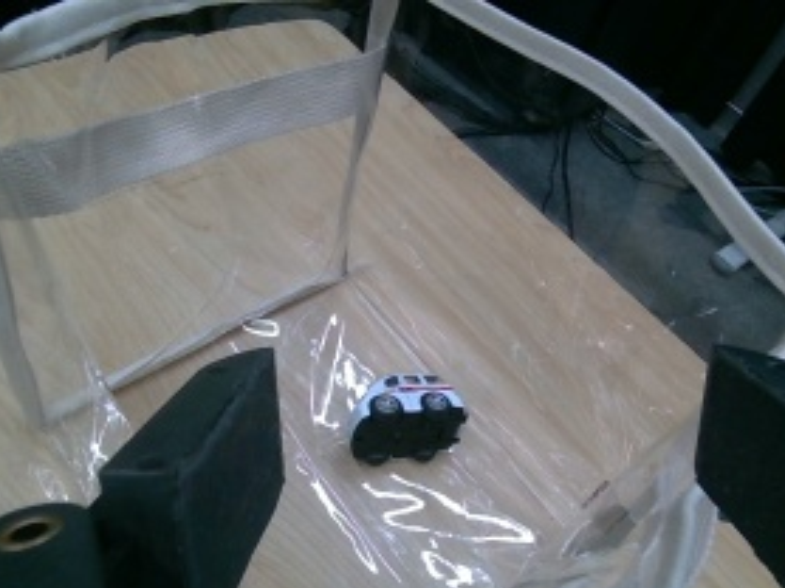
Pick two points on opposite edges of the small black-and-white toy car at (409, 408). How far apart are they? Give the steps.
True size ≈ 4.5 cm
Edges: (409, 377), (409, 456)
Size in the image = 456 - 377 = 79 px
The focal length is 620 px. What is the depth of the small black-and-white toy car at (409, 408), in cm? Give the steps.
Distance = focal length * true size / size in the image = 620 * 4.5 / 79 = 35.3 cm
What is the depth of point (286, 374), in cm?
36.4
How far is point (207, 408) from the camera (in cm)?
7.7
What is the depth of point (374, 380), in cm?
37.7
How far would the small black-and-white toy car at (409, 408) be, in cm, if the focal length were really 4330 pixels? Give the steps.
Distance = focal length * true size / size in the image = 4330 * 4.5 / 79 = 246.6 cm
